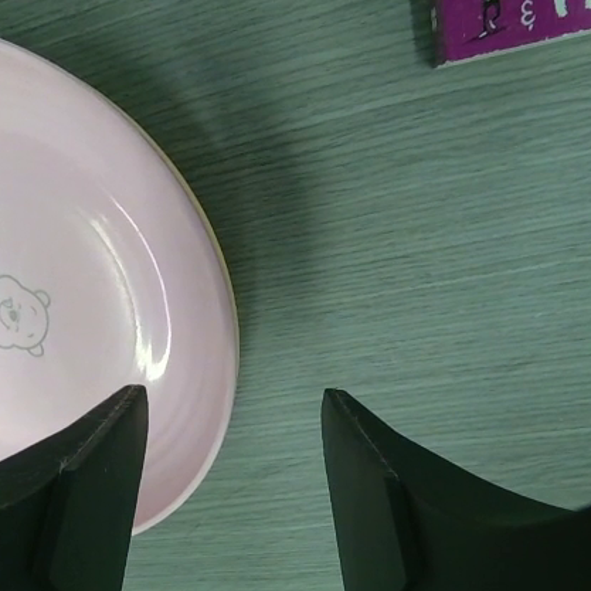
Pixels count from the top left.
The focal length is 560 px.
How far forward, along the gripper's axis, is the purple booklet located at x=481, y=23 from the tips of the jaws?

7.7 cm

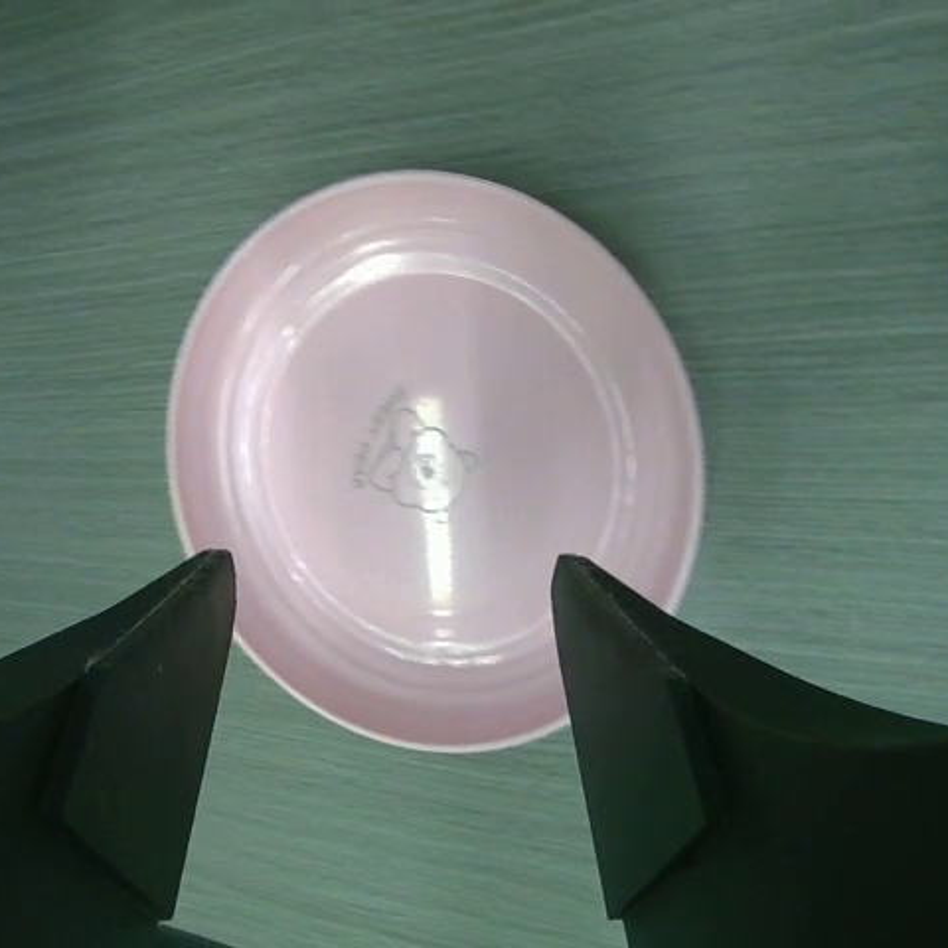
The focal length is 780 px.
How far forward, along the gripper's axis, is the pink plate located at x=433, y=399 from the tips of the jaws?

11.7 cm

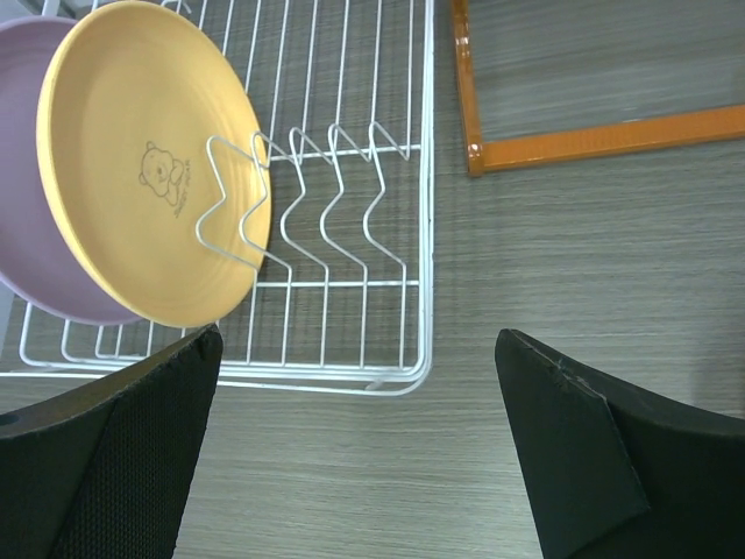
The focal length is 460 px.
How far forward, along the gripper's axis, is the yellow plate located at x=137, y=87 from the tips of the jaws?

18.5 cm

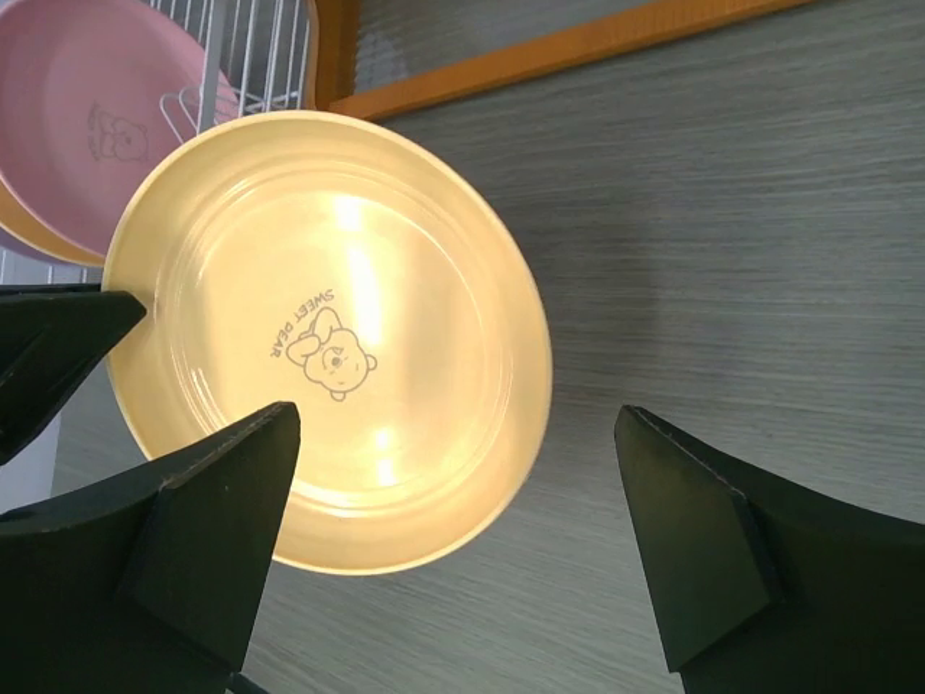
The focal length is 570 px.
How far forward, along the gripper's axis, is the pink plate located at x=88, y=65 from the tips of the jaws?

32.7 cm

